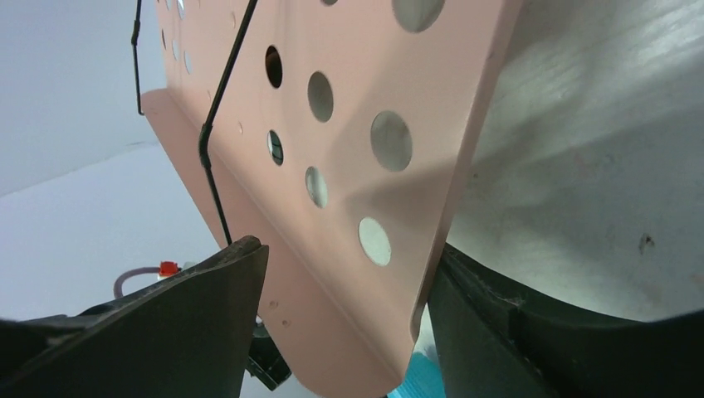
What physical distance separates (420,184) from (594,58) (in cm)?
5.8

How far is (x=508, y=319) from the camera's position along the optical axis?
0.228 ft

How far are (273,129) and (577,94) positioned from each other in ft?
0.441

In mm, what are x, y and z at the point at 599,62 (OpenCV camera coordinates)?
(68, -37, 96)

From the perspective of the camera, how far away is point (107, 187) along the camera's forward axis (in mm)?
863

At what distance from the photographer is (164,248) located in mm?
878

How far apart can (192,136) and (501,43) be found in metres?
0.295

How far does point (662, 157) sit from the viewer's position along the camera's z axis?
9.2 centimetres

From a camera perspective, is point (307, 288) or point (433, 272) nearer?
point (433, 272)

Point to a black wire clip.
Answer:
(205, 145)

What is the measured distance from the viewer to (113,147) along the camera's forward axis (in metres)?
0.837

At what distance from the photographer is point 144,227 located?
873 millimetres

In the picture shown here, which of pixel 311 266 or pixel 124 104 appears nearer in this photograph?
pixel 311 266

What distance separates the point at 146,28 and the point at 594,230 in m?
0.632

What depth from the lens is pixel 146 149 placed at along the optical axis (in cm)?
90.9

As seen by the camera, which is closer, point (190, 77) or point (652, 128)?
point (652, 128)

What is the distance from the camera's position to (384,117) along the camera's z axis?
0.364 feet

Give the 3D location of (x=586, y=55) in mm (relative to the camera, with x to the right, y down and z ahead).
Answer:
(66, -40, 98)
